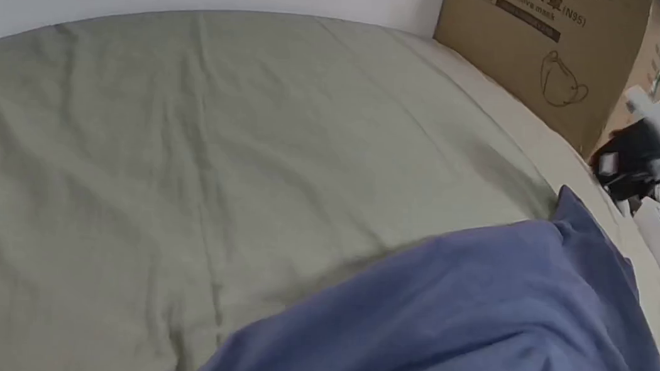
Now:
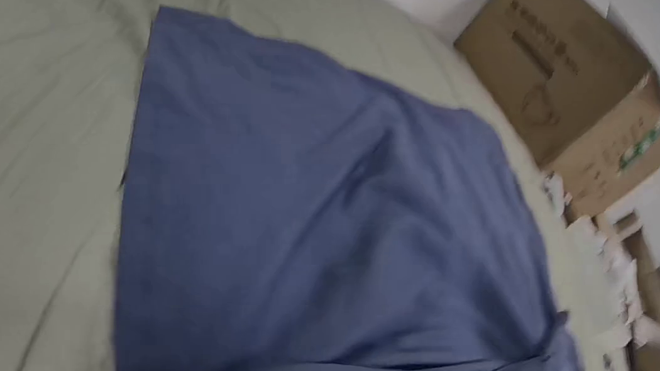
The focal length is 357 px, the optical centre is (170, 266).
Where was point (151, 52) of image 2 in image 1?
out of view
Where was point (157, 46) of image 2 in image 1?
out of view
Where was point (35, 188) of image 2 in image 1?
out of view
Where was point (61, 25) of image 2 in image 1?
out of view
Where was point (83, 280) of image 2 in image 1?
out of view
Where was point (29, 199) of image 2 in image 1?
out of view
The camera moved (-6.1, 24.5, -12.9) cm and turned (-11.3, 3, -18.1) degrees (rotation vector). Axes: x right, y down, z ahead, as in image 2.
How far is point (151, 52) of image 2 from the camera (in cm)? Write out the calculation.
Match in image 1: out of view, so can't triangulate
Estimated depth ≈ 27.0 cm
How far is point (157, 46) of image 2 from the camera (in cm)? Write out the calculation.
Match in image 1: out of view, so can't triangulate
Estimated depth ≈ 27.5 cm
